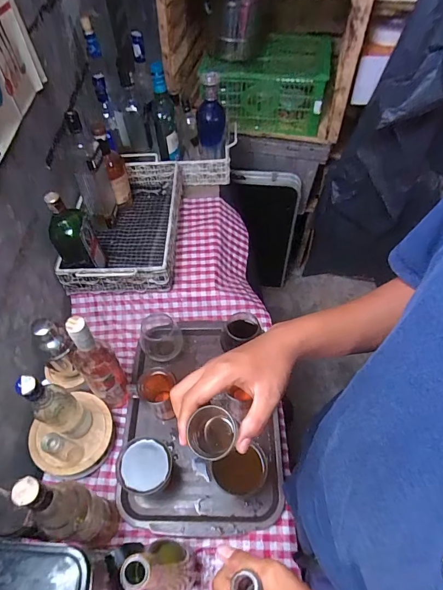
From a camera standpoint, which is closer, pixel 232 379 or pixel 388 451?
pixel 388 451

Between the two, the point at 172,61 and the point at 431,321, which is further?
the point at 172,61

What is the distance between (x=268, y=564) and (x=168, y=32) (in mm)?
1373

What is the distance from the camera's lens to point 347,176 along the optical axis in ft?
4.570

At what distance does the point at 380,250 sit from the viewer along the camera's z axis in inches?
65.95

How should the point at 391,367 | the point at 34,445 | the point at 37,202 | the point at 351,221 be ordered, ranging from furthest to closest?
the point at 351,221 > the point at 37,202 > the point at 34,445 > the point at 391,367

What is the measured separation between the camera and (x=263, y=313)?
869mm

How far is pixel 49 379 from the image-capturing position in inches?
27.07

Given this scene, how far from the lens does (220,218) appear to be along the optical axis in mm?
1009

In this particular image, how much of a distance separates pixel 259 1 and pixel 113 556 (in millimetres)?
1411

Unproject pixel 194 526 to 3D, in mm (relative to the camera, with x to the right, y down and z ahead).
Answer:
(-47, 405, 593)

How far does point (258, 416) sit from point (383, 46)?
1207 millimetres

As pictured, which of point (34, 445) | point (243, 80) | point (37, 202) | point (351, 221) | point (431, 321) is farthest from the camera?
point (351, 221)

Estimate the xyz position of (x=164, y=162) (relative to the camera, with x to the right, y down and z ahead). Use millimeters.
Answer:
(-161, -360, 1044)

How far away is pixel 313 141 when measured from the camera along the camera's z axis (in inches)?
52.23

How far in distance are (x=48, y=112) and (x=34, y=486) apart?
740 mm

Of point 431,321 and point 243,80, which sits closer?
point 431,321

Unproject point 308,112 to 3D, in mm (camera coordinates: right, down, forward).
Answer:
(285, -595, 1282)

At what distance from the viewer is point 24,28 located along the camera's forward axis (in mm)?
754

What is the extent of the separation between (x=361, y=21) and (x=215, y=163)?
0.516m

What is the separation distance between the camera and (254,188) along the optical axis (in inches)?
54.14

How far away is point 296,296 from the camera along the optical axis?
5.833ft

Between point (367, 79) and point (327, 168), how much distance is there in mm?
292
